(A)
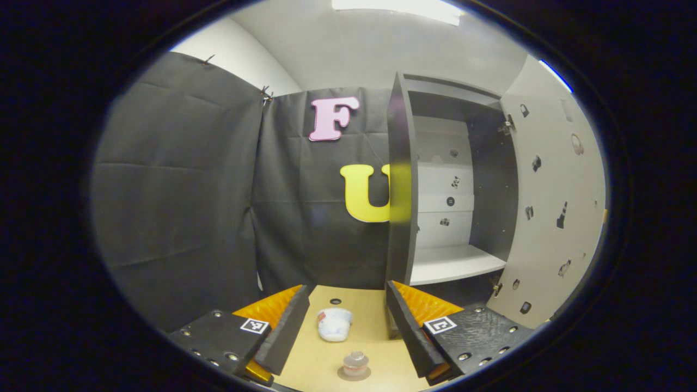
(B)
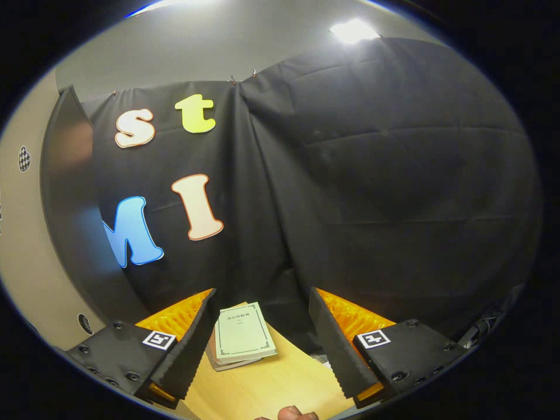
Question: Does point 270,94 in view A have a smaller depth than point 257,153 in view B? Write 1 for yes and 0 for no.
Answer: 0

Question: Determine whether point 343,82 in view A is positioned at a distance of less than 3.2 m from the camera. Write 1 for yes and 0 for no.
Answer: 1

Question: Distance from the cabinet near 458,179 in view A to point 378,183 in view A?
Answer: 0.388 m

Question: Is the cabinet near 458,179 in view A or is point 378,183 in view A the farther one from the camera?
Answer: point 378,183 in view A

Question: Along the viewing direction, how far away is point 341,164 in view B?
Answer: 0.619 m

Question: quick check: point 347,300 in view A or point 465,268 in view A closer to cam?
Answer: point 465,268 in view A

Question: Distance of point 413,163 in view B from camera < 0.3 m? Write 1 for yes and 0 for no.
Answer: 0

